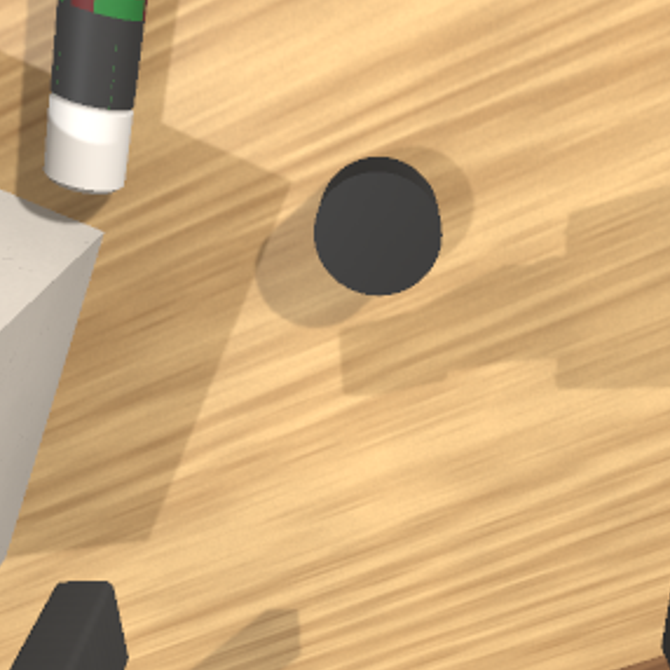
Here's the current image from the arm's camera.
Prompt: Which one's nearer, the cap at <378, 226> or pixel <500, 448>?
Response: The cap at <378, 226>

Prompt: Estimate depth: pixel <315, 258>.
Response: 14.9 cm

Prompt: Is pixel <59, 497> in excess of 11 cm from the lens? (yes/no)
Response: Yes

